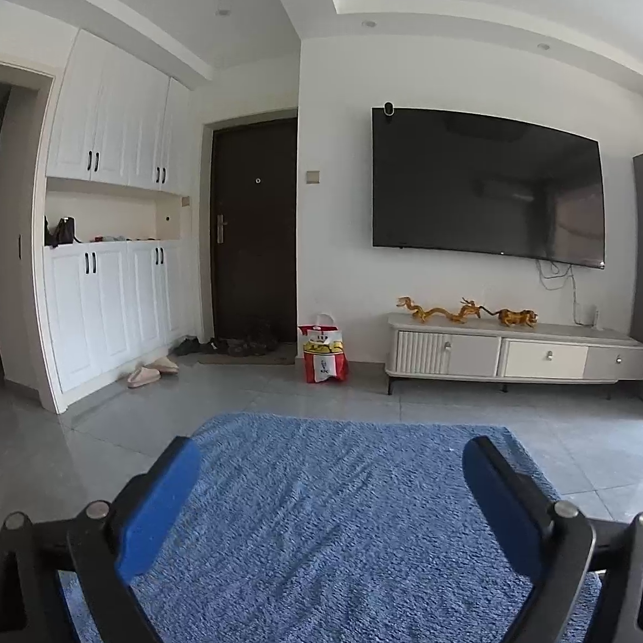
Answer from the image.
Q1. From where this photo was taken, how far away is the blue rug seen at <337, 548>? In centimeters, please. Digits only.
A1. 33.5

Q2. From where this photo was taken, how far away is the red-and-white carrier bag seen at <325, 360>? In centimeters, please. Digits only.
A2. 197.4

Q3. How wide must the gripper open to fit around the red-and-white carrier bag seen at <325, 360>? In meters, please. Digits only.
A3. 0.240

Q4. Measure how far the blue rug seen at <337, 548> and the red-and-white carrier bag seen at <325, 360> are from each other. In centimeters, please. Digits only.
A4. 164.5

